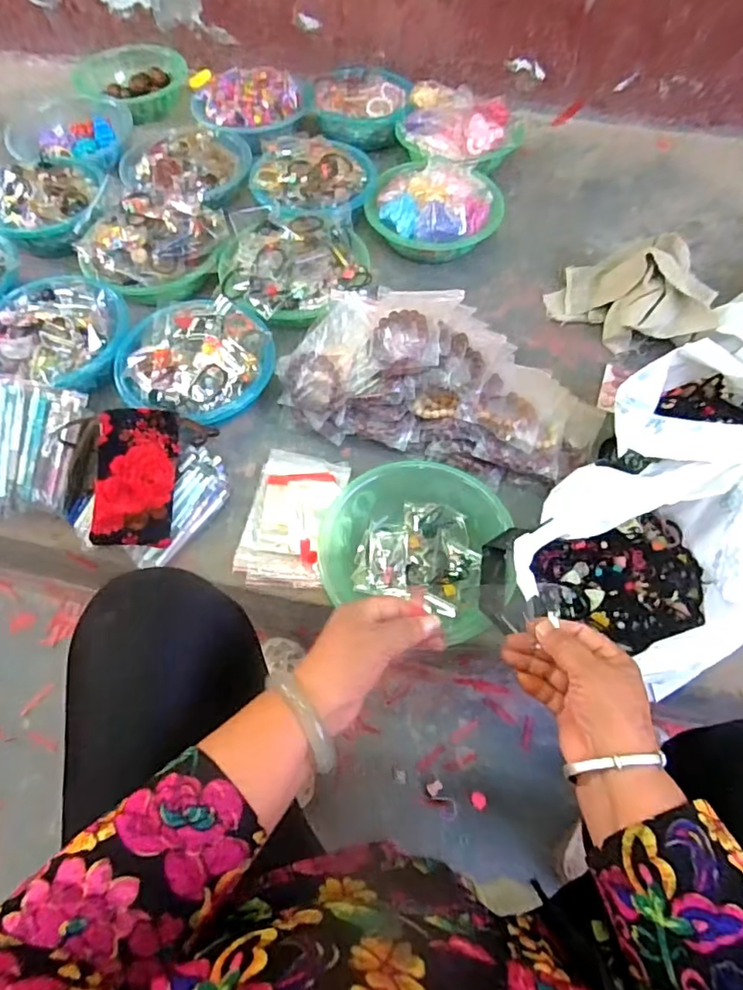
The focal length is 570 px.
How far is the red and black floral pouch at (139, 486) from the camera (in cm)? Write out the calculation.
Edges: (141, 408), (129, 545)
Physical size ≈ 17.2 cm
Size in pixels = √((141 − 129)² + (545 − 408)²) = 138 px
Distance from the camera = focal length × physical size / size in pixels = 570 × 17.2 / 138 = 71.0 cm
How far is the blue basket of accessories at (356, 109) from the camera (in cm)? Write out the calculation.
Edges: (312, 102), (407, 101)
Physical size ≈ 19.6 cm
Size in pixels = √((407 − 312)² + (102 − 101)²) = 95 px
Distance from the camera = focal length × physical size / size in pixels = 570 × 19.6 / 95 = 117.6 cm
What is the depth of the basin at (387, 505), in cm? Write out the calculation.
Edges: (320, 524), (512, 524)
Physical size ≈ 24.2 cm
Size in pixels = 512 − 320 = 192 px
Distance from the camera = focal length × physical size / size in pixels = 570 × 24.2 / 192 = 71.8 cm
